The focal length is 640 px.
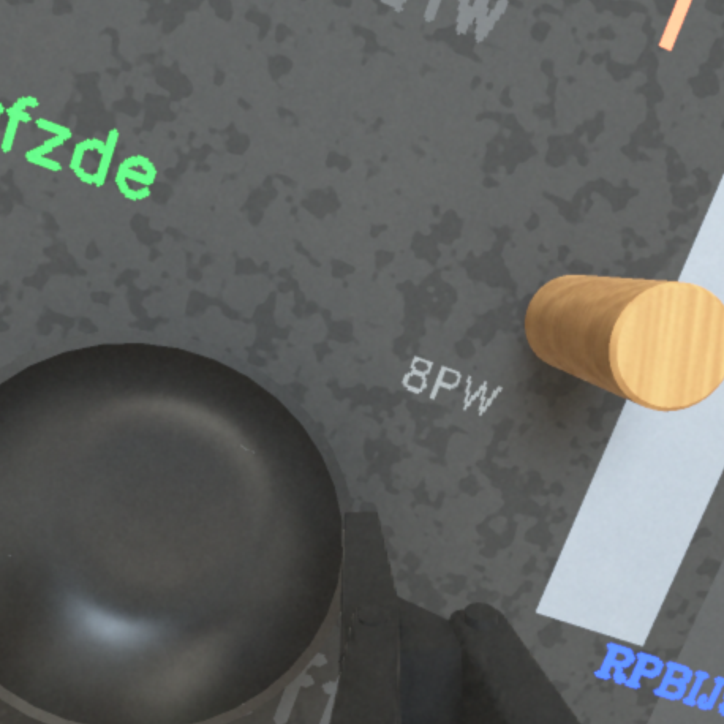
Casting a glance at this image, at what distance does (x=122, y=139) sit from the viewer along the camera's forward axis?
164 millimetres

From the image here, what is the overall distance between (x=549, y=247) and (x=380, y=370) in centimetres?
5.8

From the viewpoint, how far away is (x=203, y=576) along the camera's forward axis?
181 millimetres

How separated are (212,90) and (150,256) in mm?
46

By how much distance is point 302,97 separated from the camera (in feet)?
0.544

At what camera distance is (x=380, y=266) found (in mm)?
175

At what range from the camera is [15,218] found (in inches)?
6.49

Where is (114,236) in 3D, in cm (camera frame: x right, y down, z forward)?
(-6.5, -3.3, 16.8)

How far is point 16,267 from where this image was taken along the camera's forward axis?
0.167m

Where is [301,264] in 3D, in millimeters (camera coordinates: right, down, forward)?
(-17, -26, 173)

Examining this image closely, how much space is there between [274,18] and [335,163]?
39mm

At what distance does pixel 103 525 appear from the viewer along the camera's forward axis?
17.6cm

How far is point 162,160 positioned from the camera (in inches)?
6.52

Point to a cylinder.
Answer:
(634,337)

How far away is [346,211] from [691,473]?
0.128 meters
